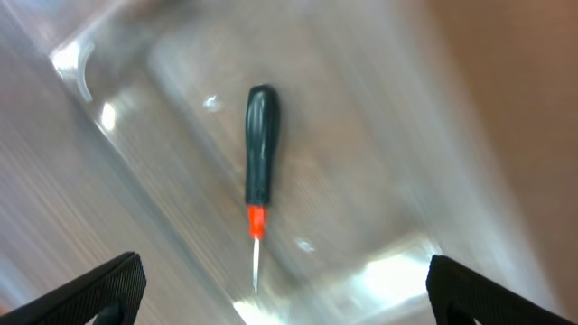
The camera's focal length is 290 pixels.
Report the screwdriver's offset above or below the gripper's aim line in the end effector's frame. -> up 0.022 m
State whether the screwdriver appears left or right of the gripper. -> left
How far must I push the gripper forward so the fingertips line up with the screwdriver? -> 0.111 m
